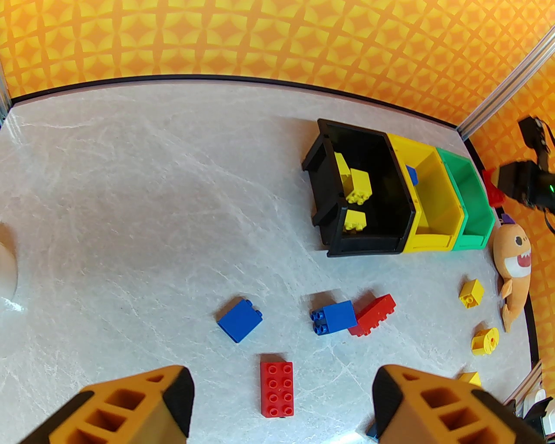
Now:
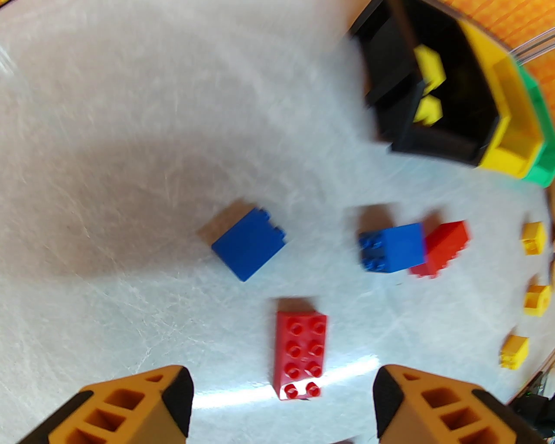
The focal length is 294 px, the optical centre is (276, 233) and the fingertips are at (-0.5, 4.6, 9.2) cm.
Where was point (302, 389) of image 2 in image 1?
[280, 409]
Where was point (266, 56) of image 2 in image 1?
[244, 195]
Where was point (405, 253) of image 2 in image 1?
[340, 320]
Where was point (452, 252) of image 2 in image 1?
[381, 316]
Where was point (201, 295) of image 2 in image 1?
[212, 352]
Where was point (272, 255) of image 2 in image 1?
[255, 326]
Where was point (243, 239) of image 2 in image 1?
[237, 318]
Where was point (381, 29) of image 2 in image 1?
[322, 164]
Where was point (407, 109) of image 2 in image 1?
[336, 226]
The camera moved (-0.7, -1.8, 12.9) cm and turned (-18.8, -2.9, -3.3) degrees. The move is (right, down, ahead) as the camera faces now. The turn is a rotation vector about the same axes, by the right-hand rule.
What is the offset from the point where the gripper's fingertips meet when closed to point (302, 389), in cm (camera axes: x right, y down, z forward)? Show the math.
In image 1: (280, 409)
Lens distortion: too large to triangulate
Depth ≈ 18.3 cm
Right of the camera ≈ 1.8 cm
Down from the camera ≈ 10.9 cm
From the fingertips = (right, down, depth) - fingertips = (1.8, 10.9, 18.3) - (-0.5, 4.6, 9.2) = (2.3, 6.3, 9.1) cm
If I closed now, would that point be between the fingertips? no
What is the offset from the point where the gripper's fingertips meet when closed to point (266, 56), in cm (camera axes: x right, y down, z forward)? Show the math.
In image 1: (244, 195)
Lens distortion: too large to triangulate
Depth ≈ 21.7 cm
Right of the camera ≈ -0.9 cm
Down from the camera ≈ -15.3 cm
From the fingertips = (right, down, depth) - fingertips = (-0.9, -15.3, 21.7) - (-0.5, 4.6, 9.2) = (-0.4, -19.9, 12.5) cm
If I closed now, would that point be between the fingertips? no
